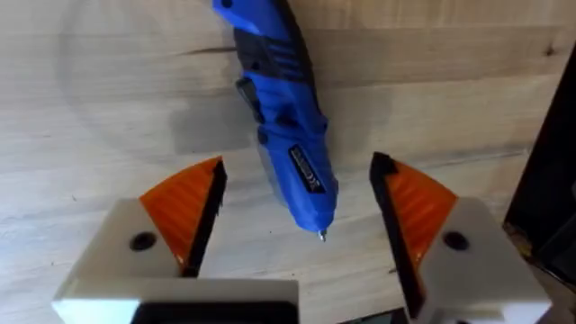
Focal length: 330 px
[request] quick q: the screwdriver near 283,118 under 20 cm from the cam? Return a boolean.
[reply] false
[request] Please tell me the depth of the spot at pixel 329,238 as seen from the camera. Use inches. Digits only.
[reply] 14.4
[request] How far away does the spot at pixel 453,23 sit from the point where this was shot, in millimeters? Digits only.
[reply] 289
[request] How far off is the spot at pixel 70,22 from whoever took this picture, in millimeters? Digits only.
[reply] 209
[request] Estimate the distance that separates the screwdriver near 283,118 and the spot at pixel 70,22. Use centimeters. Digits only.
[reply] 15.0
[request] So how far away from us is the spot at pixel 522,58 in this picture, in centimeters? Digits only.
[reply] 32.8
